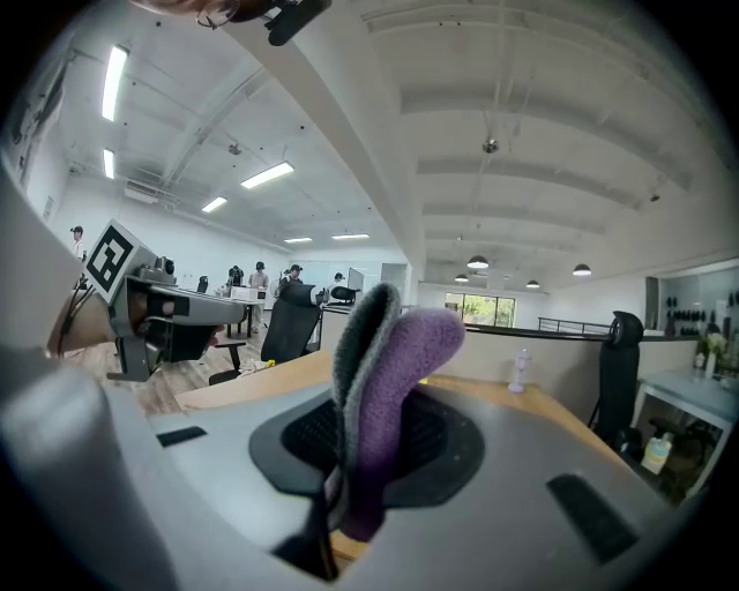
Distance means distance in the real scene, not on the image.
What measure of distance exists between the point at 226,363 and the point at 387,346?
2766 millimetres

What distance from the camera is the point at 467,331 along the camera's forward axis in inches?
29.76

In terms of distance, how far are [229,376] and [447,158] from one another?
4.06m

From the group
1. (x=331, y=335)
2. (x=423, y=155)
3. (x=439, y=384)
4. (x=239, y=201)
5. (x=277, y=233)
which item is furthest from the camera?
(x=277, y=233)

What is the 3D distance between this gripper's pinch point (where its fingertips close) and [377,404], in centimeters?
4.3

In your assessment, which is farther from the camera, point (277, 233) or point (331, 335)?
point (277, 233)

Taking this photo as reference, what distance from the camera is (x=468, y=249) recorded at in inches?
208.45

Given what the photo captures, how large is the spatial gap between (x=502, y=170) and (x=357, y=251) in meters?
4.56

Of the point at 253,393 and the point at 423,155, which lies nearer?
the point at 253,393

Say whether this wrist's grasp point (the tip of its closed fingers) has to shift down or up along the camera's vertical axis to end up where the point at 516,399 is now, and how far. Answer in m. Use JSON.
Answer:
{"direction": "down", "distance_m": 0.382}

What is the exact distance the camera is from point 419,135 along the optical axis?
6.930ft

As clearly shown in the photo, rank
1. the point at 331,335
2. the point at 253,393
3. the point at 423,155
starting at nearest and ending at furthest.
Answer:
the point at 253,393
the point at 331,335
the point at 423,155

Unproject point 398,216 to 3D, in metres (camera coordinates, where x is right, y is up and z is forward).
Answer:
(0.385, 0.981, 2.167)

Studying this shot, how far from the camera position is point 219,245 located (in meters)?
4.24

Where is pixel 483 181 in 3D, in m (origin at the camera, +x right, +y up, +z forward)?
(2.213, 2.129, 2.705)

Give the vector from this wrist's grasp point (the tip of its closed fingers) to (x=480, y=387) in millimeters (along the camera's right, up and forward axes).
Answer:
(500, -375, 529)

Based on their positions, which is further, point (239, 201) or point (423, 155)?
point (239, 201)

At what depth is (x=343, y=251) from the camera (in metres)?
5.94

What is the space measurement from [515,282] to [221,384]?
7.45m

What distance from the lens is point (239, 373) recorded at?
958 millimetres

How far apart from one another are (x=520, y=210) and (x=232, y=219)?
8130 millimetres

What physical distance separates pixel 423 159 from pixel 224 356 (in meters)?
4.59

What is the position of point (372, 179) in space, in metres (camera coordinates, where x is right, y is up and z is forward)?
(0.025, 1.016, 1.426)

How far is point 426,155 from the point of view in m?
2.54

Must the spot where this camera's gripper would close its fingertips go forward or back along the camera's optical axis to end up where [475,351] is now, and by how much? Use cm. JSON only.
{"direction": "forward", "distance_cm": 62.7}

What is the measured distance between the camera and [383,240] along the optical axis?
5.49 metres

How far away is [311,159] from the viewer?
108.01 inches
